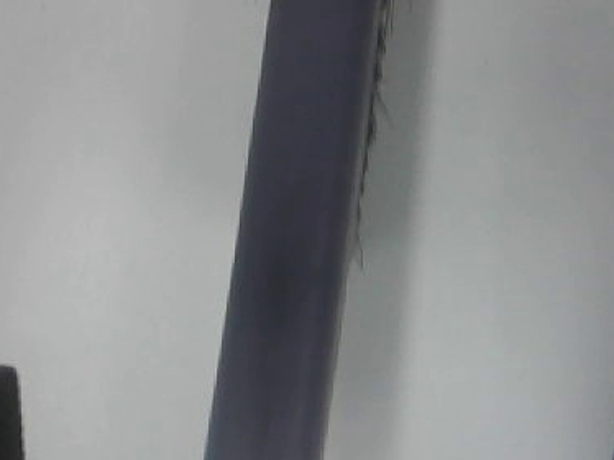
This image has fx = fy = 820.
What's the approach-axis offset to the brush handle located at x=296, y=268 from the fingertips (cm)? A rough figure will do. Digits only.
8
